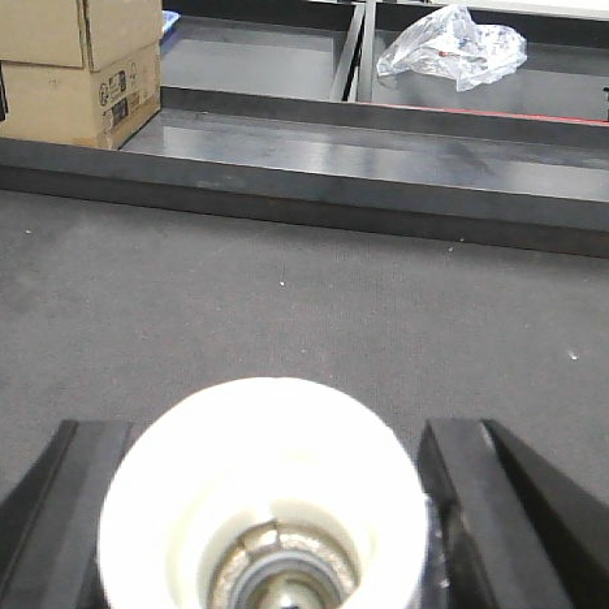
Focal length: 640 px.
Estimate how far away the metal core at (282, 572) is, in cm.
10.1
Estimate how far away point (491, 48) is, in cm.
149.4
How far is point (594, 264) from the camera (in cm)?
77.2
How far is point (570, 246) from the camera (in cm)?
79.7
